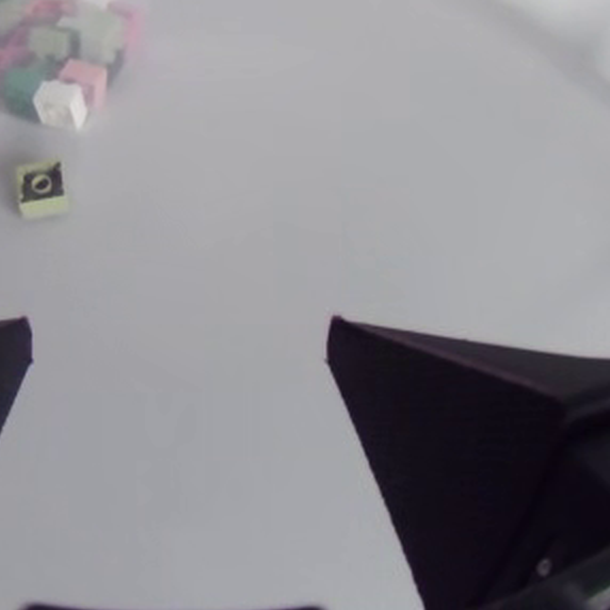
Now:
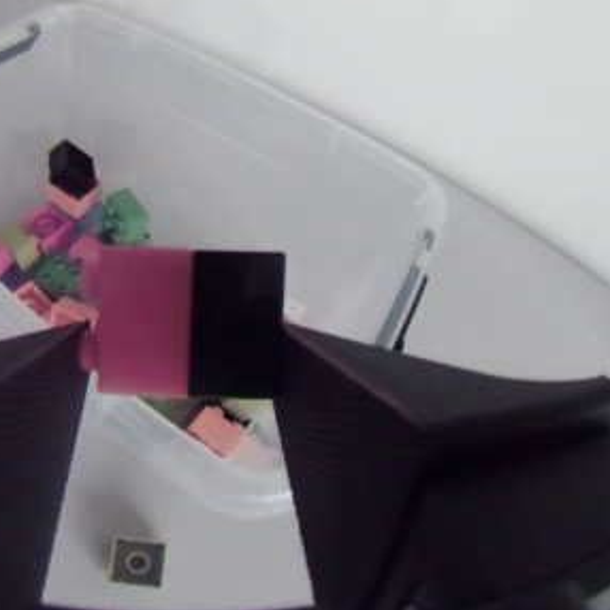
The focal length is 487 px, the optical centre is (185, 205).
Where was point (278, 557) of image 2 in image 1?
[167, 167]
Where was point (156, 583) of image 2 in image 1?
[58, 192]
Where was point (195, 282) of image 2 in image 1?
moved
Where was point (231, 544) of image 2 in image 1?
[122, 165]
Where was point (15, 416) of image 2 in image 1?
on the gripper
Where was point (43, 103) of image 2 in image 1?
out of view
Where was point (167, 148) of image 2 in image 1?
out of view
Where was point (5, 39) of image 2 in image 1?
out of view
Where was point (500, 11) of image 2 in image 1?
out of view
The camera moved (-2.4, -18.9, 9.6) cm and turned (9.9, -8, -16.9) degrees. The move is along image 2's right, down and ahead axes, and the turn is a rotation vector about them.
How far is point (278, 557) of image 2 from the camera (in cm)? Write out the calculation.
Same point in image 1: (167, 167)
Lens distortion: too large to triangulate
Depth ≈ 24.7 cm
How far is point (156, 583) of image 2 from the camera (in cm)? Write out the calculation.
Same point in image 1: (58, 192)
Lens distortion: too large to triangulate
Depth ≈ 21.6 cm
